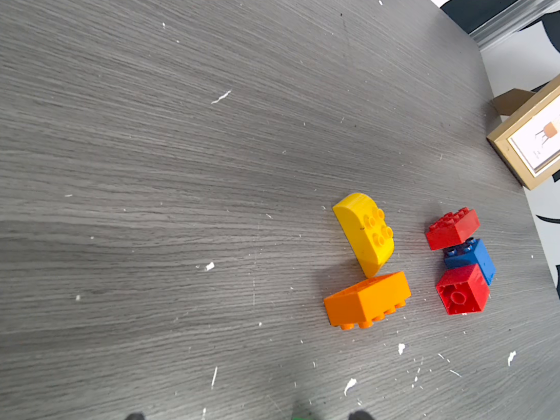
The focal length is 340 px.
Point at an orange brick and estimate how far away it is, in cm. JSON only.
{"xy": [367, 301], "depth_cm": 22.9}
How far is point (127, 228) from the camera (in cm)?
18.0
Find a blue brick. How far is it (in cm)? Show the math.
Pixel: (466, 254)
Edge pixels: (449, 247), (495, 266)
Apparent size = √((495 - 449)² + (266 - 247)²) = 50 px
Real size ≈ 5.2 cm
Depth = focal length · real size / apparent size = 340 · 5.2 / 50 = 35.4 cm
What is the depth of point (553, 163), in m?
0.62
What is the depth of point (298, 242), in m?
0.25
